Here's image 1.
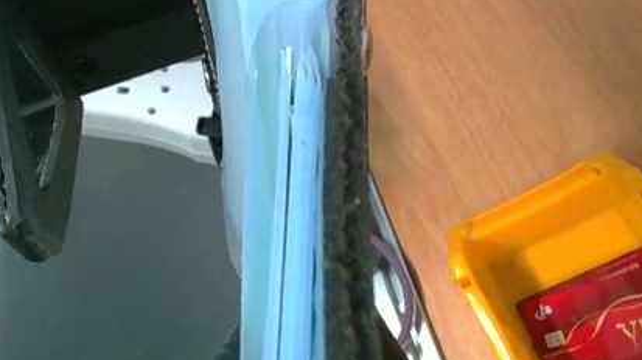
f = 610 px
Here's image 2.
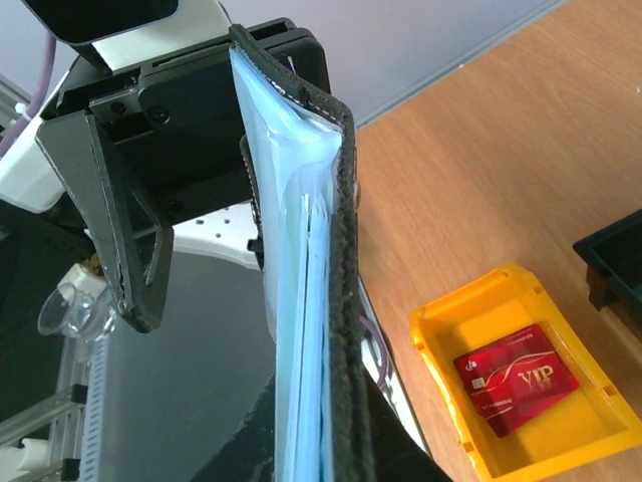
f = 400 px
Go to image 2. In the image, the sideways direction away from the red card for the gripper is left.
